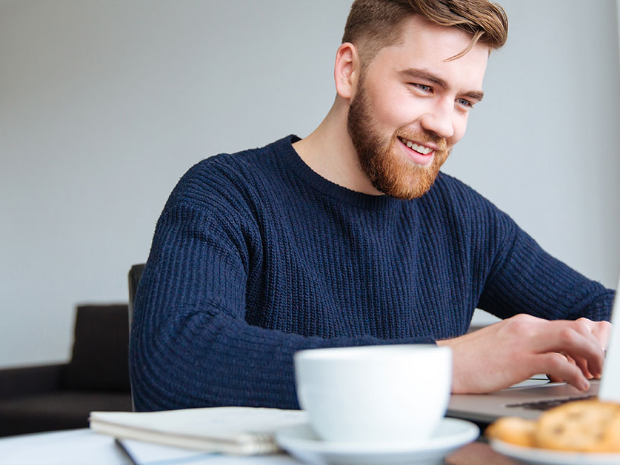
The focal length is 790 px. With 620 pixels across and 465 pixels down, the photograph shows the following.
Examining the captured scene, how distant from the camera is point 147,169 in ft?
14.7

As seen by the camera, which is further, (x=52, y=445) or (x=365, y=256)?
(x=365, y=256)

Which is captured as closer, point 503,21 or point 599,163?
point 503,21

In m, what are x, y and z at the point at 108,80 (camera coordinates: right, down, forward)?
(-1.22, -0.92, 4.77)

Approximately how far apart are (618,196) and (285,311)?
1893mm

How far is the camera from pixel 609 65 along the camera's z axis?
2830 millimetres

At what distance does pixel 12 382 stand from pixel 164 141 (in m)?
1.53

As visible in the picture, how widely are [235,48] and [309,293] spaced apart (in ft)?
9.90

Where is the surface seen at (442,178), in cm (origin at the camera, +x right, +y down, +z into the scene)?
(27, -11, 161)

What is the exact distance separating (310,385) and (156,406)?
1.34 feet

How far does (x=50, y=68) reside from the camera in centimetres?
517

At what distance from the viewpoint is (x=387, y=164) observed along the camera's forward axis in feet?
4.52

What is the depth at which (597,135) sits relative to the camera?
285 centimetres

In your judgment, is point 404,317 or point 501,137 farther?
point 501,137

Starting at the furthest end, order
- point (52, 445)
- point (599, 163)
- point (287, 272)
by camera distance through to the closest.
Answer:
1. point (599, 163)
2. point (287, 272)
3. point (52, 445)

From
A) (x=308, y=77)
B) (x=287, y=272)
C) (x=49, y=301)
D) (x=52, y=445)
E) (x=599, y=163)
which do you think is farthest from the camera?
(x=49, y=301)

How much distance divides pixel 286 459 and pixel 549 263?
3.64 ft

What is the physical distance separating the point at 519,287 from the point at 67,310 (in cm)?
398

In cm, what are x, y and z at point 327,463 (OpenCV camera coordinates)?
(1, 14, 48)

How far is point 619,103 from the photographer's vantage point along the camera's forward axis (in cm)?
280

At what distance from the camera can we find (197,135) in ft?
13.9

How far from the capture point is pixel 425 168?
139cm

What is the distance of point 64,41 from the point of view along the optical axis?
5.07 metres
